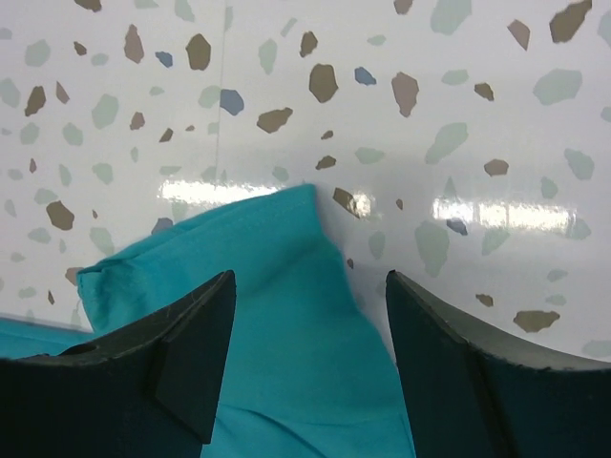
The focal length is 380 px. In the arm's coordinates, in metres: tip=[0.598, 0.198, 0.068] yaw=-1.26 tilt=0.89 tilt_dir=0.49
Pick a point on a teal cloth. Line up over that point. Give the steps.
Teal cloth: at (312, 386)
Where the gripper would land: (328, 269)
Offset right in the picture ~ -0.009 m
Offset up in the picture ~ -0.062 m
Picture right, in the arm's axes = (cos(yaw), sin(yaw)) = (cos(-1.26), sin(-1.26)) = (0.306, -0.952)
Picture up, in the arm's axes = (-sin(yaw), cos(yaw)) = (0.952, 0.306)
Move = offset right * picture right + offset up * picture up = -0.009 * (0.306, -0.952) + (-0.062) * (0.952, 0.306) = (-0.062, -0.010) m
Goal = tip + move = (0.598, 0.198) + (-0.062, -0.010) = (0.536, 0.188) m
Length of the move = sqrt((-0.062)**2 + (-0.010)**2) = 0.063 m
Lined up before the move (within 0.02 m)? 0.063 >= 0.02, so no
